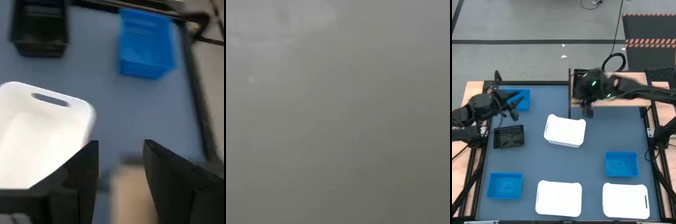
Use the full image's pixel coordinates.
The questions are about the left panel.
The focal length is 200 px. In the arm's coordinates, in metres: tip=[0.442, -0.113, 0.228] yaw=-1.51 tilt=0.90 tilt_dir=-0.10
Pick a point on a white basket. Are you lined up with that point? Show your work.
White basket: pixel (25, 134)
Where the gripper would land if it went straight down: (78, 200)
Error right in the image: about -0.097 m
Error up in the image: about 0.101 m
Image right, in the arm's axes = (cos(yaw), sin(yaw)) = (cos(-1.51), sin(-1.51)) = (0.061, -0.998)
Image up, in the arm's axes = (-sin(yaw), cos(yaw)) = (0.998, 0.061)
Move = error right * image right + error up * image up = -0.097 * (0.061, -0.998) + 0.101 * (0.998, 0.061) = (0.095, 0.103) m
New position = tip + move = (0.442, -0.113) + (0.095, 0.103) = (0.537, -0.010) m
Length of the move = sqrt(0.095^2 + 0.103^2) = 0.140 m
Lined up (within 0.02 m)? 0.140 >= 0.02, so no
